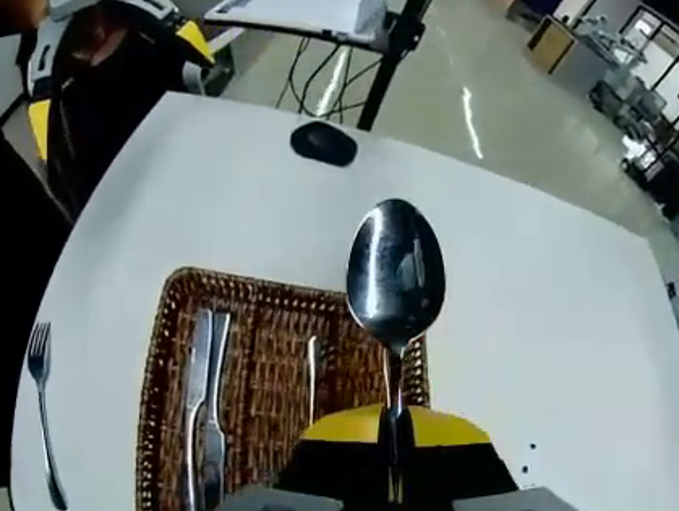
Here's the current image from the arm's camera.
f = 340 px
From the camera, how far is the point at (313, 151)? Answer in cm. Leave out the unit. 48.3
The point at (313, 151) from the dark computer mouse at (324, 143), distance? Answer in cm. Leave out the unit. 2.0
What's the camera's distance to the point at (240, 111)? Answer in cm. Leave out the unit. 51.4
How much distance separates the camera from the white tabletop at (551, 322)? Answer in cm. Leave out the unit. 43.0
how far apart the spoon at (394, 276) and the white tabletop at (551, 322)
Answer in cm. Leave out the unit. 41.9
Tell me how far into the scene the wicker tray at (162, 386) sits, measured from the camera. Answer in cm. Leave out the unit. 28.0
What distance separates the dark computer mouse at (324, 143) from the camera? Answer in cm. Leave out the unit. 48.3
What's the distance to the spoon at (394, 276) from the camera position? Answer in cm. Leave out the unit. 13.9
